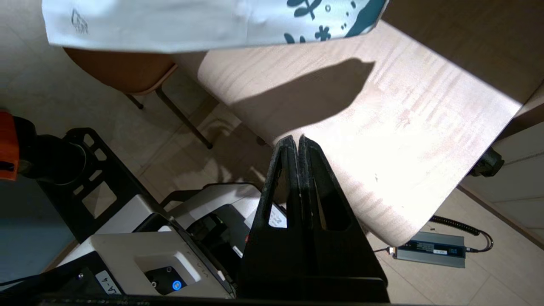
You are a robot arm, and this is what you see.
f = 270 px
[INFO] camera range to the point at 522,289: 0.89 m
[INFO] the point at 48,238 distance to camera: 1.02 m
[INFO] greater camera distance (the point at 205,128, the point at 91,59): The point at 205,128
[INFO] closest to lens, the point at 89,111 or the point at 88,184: The point at 88,184
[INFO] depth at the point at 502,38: 0.33 m
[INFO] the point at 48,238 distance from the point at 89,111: 0.61 m
